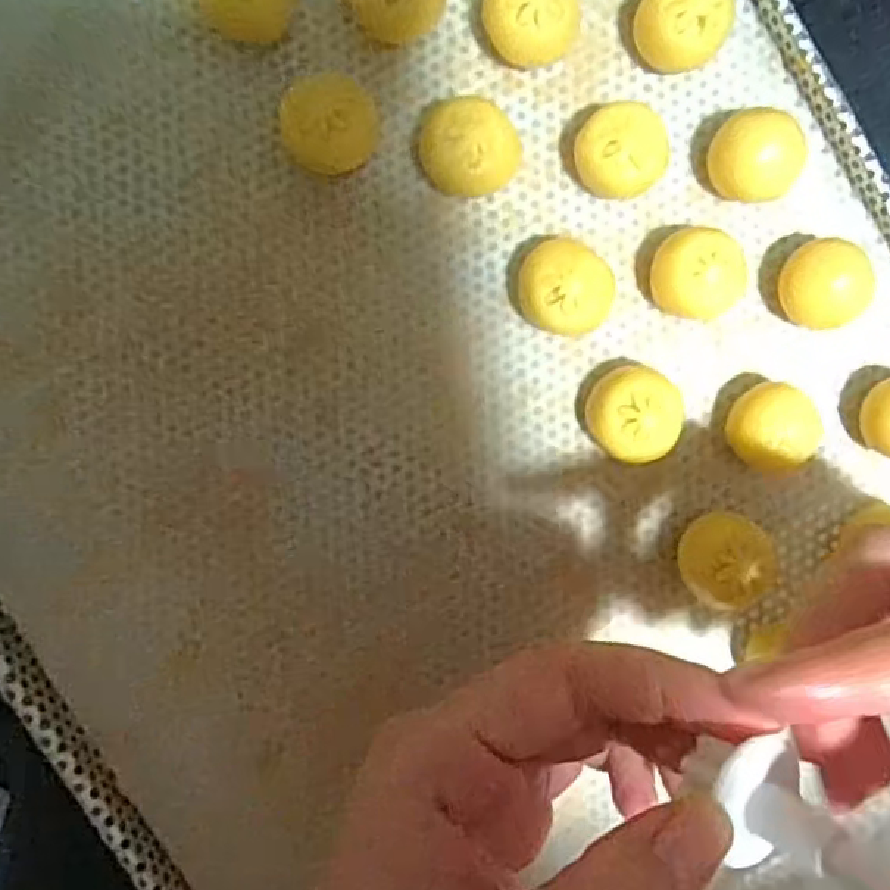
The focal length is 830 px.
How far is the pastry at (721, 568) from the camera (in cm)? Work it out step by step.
Endpoints: (676, 561), (778, 561)
Physical size ≈ 3.2 cm
Size in the image = 778 − 676 = 102 px
Depth = focal length × physical size ÷ size in the image = 830 × 3.2 ÷ 102 = 26.0 cm
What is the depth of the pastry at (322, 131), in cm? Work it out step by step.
Endpoints: (328, 71), (328, 177)
Physical size ≈ 3.1 cm
Size in the image = 177 − 71 = 106 px
Depth = focal length × physical size ÷ size in the image = 830 × 3.1 ÷ 106 = 24.3 cm
